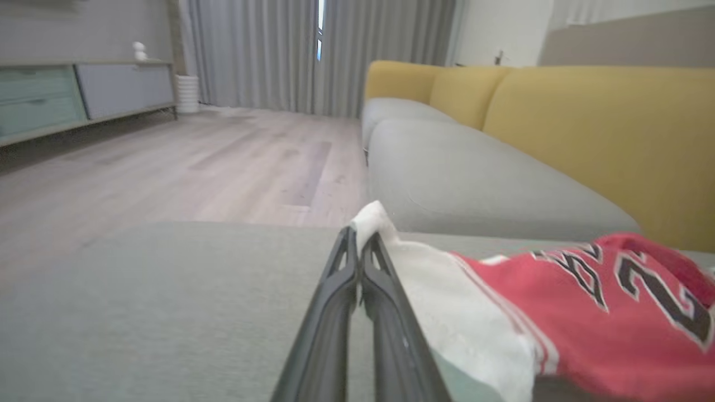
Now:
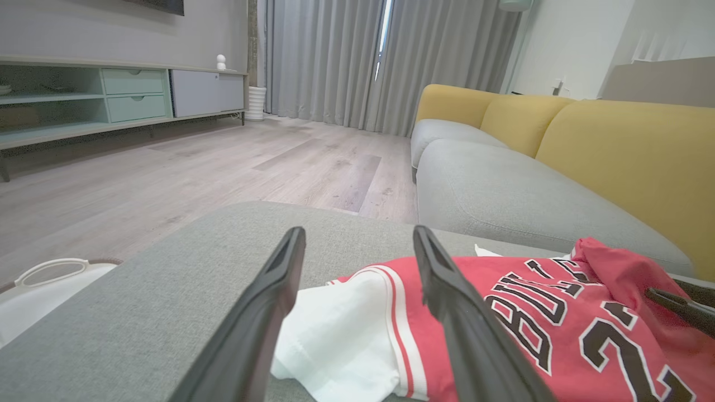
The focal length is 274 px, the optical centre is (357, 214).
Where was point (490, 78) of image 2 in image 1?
[435, 50]
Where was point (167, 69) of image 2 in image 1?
[71, 65]
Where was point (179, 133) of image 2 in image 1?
[98, 137]
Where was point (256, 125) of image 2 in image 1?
[191, 119]
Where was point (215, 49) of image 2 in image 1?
[131, 35]
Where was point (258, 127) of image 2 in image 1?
[194, 121]
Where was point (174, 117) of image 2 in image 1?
[88, 120]
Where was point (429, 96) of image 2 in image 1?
[375, 73]
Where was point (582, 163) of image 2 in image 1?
[527, 133]
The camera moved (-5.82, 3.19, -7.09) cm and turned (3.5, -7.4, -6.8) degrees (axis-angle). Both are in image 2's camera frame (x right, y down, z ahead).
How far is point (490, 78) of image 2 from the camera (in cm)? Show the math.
Match in image 1: (435, 50)
Lens distortion: small
Without the rotation = (435, 50) rotated by (-3.5, 7.4, 6.8) degrees = (490, 77)
Shift in y = 77 - 78 = -1 px, too small to triangulate
Depth ≈ 319.7 cm
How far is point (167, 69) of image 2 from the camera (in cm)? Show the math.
Match in image 1: (71, 65)
Lens distortion: too large to triangulate
Depth ≈ 172.9 cm
